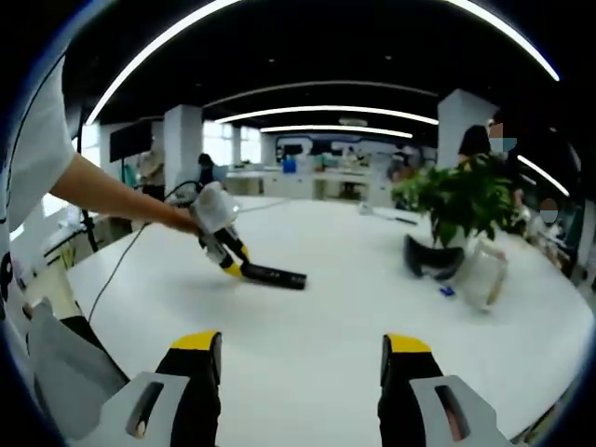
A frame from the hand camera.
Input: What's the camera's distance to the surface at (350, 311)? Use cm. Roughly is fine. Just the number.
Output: 34
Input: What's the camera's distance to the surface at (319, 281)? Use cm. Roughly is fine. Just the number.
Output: 43
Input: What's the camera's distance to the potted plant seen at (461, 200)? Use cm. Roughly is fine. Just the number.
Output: 35
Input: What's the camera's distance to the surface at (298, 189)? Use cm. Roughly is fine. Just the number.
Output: 288
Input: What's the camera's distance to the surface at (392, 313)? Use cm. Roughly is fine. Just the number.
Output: 33
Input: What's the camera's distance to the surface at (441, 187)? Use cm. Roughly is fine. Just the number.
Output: 40
